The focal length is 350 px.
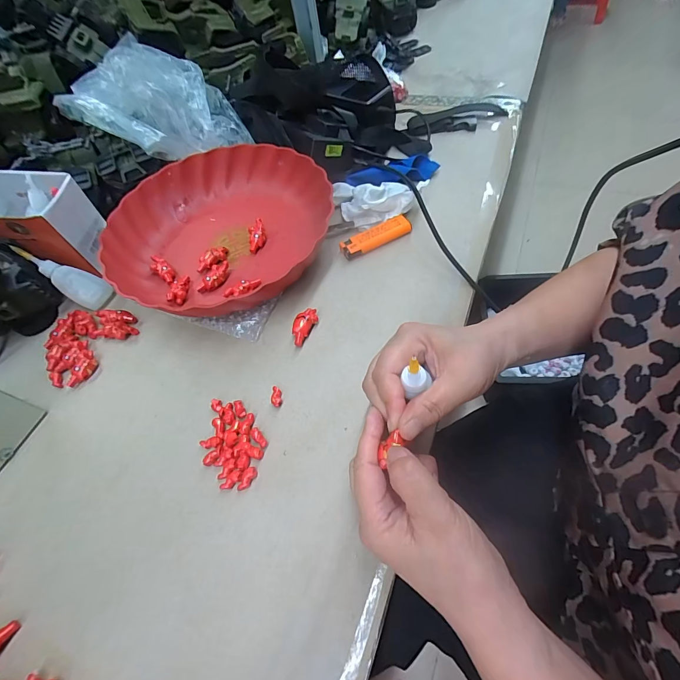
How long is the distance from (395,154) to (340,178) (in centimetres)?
9.9

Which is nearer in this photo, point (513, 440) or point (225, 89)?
point (513, 440)

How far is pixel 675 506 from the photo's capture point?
0.168 m

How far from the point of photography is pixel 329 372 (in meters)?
0.310

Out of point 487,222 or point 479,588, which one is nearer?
point 479,588

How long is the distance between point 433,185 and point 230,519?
0.426 metres

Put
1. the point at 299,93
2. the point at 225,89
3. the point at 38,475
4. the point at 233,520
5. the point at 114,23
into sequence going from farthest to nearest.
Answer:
the point at 114,23
the point at 225,89
the point at 299,93
the point at 38,475
the point at 233,520

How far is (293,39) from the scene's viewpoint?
56.5 cm

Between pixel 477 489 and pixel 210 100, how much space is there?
0.555 meters

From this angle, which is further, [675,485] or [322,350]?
[322,350]

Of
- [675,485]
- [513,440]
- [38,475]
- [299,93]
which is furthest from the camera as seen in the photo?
[299,93]

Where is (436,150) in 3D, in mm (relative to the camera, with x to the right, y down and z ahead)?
(131, -255, 468)

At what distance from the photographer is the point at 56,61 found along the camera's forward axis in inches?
19.26

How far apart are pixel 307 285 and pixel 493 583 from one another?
0.292m

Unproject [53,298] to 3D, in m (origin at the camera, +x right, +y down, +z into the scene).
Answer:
(-0.311, -0.045, 0.376)

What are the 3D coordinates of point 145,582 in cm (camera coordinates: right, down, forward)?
(-13.5, 16.8, 24.1)

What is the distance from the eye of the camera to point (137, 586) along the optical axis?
0.787ft

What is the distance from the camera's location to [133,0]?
586 mm

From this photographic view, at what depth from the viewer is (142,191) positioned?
1.368 ft

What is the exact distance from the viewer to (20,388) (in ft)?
1.139

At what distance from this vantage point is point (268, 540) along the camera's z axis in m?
0.244

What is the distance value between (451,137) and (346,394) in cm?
40.8

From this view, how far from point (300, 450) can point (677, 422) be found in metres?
0.231
